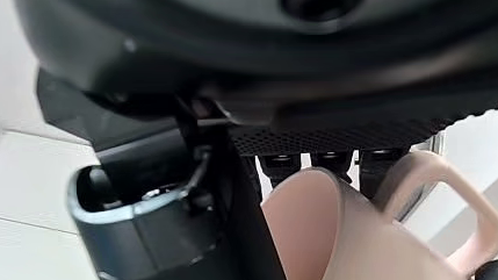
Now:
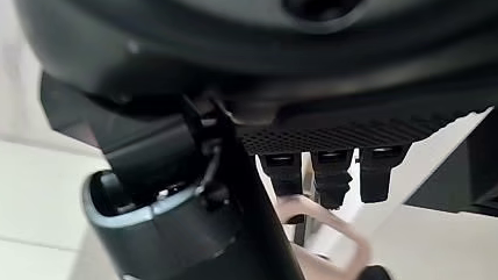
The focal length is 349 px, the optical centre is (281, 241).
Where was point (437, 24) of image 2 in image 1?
on the gripper
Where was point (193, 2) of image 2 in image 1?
on the gripper
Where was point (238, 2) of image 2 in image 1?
on the gripper
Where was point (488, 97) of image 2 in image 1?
on the gripper
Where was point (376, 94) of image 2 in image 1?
on the gripper
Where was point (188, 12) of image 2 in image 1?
on the gripper
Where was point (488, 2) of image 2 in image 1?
on the gripper
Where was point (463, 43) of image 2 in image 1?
on the gripper
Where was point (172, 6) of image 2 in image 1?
on the gripper
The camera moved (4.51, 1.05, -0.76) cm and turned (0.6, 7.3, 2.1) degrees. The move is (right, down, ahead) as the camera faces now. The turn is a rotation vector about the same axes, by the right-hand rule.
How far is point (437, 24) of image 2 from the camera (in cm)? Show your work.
Match in image 1: it moves with the camera, so can't triangulate
Depth by eye ≈ 4.2 cm
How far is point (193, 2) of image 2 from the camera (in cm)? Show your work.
Match in image 1: it moves with the camera, so can't triangulate
Depth by eye ≈ 4.0 cm
